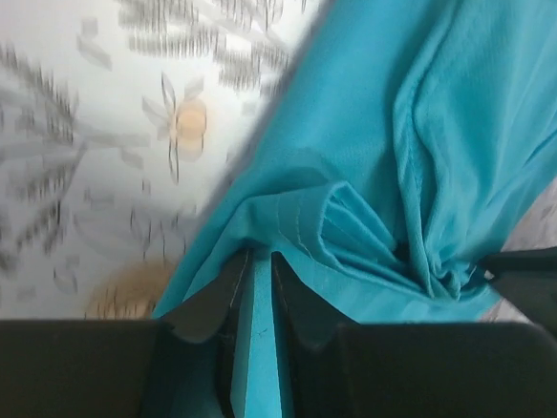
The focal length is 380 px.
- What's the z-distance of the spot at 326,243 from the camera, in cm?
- Estimated at 16.6cm.
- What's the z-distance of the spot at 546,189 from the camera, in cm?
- Estimated at 30.9cm.
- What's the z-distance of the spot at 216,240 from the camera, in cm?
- Estimated at 14.0cm.
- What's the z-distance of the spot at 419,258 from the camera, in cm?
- Estimated at 20.5cm.
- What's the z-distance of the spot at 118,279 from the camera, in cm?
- Estimated at 12.6cm.
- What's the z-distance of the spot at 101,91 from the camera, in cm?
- Estimated at 10.1cm.
